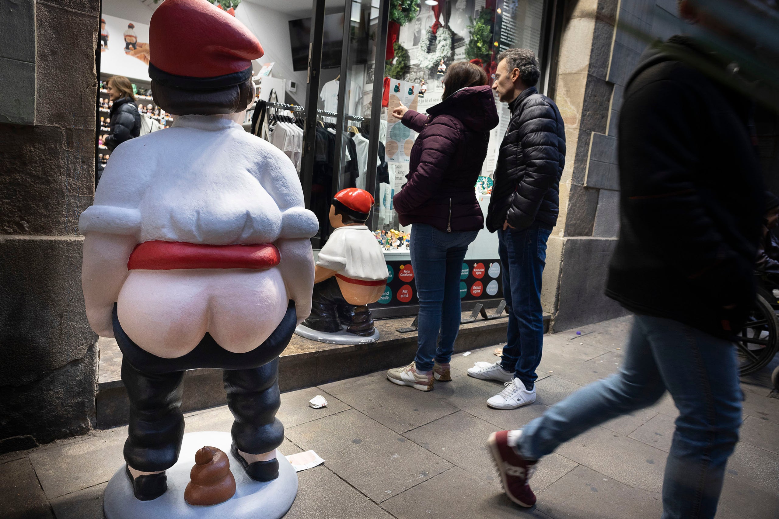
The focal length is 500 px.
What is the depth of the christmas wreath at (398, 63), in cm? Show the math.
Opposite edges: (397, 42), (397, 79)
Actual size: about 35.5 cm
Apparent size = 79 - 42 = 37 px
Distance from the camera = focal length * actual size / apparent size = 500 * 35.5 / 37 = 479.7 cm
